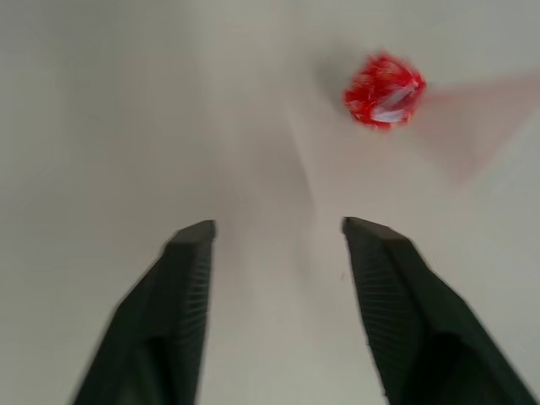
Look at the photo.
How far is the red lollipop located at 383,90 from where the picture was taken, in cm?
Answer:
13.0
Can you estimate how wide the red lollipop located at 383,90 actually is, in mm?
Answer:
29
